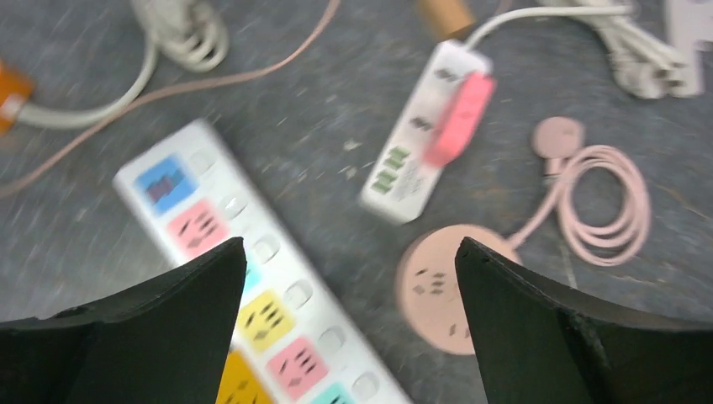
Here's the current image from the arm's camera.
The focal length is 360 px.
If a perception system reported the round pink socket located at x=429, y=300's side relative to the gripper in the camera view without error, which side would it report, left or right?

right

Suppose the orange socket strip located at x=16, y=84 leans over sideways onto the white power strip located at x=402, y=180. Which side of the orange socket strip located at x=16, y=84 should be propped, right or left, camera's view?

right

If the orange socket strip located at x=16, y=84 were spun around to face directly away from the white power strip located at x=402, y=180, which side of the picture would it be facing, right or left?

left

